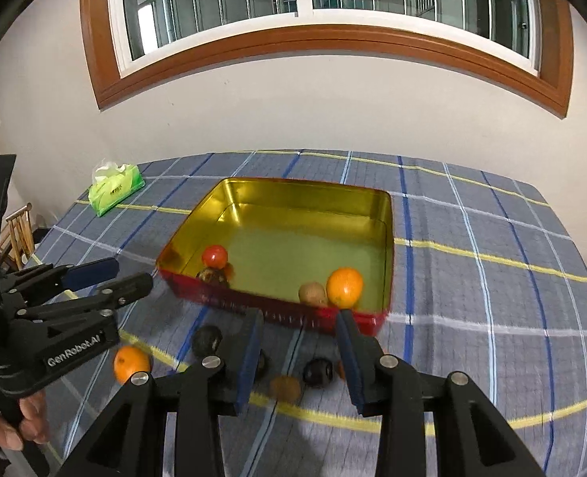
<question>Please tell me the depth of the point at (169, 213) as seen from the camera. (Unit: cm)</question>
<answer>38.0</answer>
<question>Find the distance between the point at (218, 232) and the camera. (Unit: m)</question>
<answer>0.329</answer>
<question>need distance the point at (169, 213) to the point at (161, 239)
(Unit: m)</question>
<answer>0.065</answer>
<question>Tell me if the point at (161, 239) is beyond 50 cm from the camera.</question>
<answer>No.</answer>
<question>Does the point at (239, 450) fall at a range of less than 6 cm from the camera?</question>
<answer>No.</answer>
